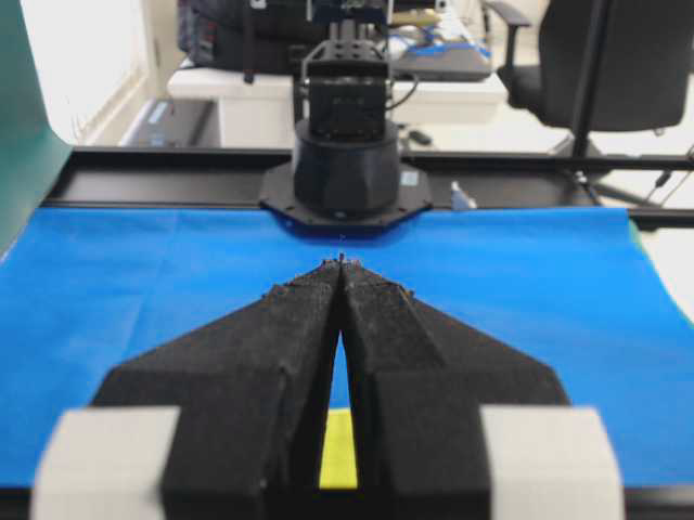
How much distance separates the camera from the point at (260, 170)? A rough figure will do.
0.91 meters
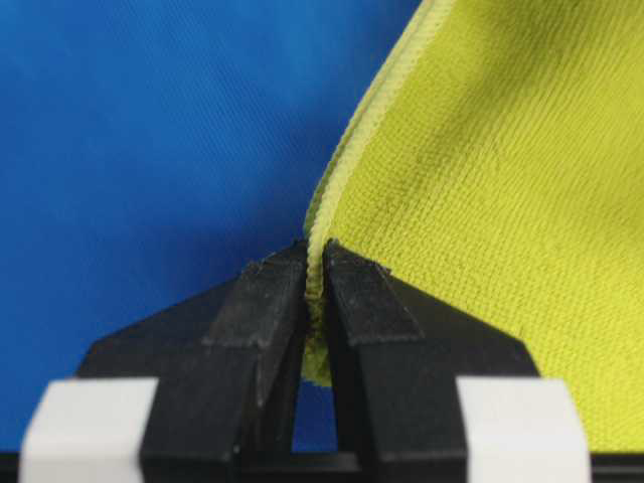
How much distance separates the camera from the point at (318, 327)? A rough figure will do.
0.14 meters
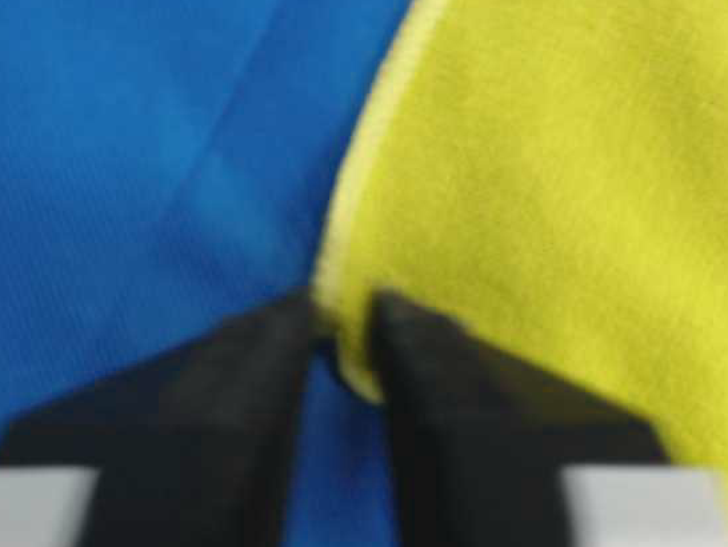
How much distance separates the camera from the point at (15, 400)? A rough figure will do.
0.17 meters
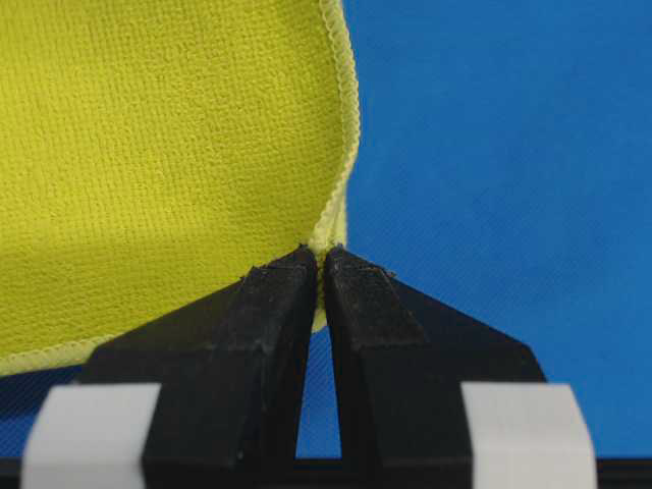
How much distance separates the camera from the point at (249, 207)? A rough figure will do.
0.18 meters
